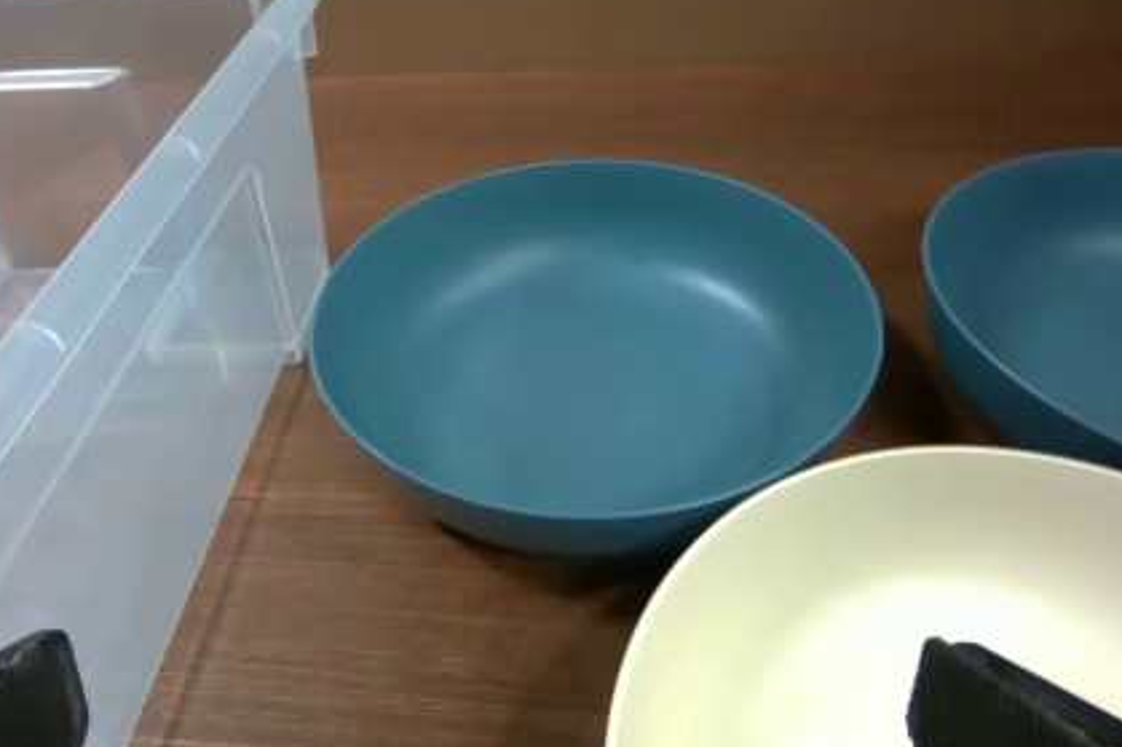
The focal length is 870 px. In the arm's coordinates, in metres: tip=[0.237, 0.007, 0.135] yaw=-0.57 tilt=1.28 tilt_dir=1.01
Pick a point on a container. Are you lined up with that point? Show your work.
Container: pixel (1, 231)
Going straight down, the gripper lands: below the picture
Gap right in the picture: about -0.263 m
Gap up in the picture: about 0.312 m
Picture right, in the arm's axes = (cos(yaw), sin(yaw)) = (cos(-0.57), sin(-0.57)) = (0.842, -0.540)
Picture up, in the arm's axes = (-sin(yaw), cos(yaw)) = (0.540, 0.842)
Move = gap right * picture right + gap up * picture up = -0.263 * (0.842, -0.540) + 0.312 * (0.540, 0.842) = (-0.053, 0.405) m
Target = tip + move = (0.237, 0.007) + (-0.053, 0.405) = (0.184, 0.412) m
Length of the move = sqrt((-0.053)^2 + 0.405^2) = 0.408 m
Lined up (within 0.02 m)? 0.408 >= 0.02, so no
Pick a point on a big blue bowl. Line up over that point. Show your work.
Big blue bowl: pixel (595, 346)
Going straight down, the gripper lands: below the picture
Gap right in the picture: about 0.024 m
Gap up in the picture: about 0.227 m
Picture right, in the arm's axes = (cos(yaw), sin(yaw)) = (cos(-0.57), sin(-0.57)) = (0.842, -0.540)
Picture up, in the arm's axes = (-sin(yaw), cos(yaw)) = (0.540, 0.842)
Move = gap right * picture right + gap up * picture up = 0.024 * (0.842, -0.540) + 0.227 * (0.540, 0.842) = (0.143, 0.178) m
Target = tip + move = (0.237, 0.007) + (0.143, 0.178) = (0.380, 0.185) m
Length of the move = sqrt(0.143^2 + 0.178^2) = 0.228 m
Lined up to begin with (within 0.02 m)? 0.228 >= 0.02, so no
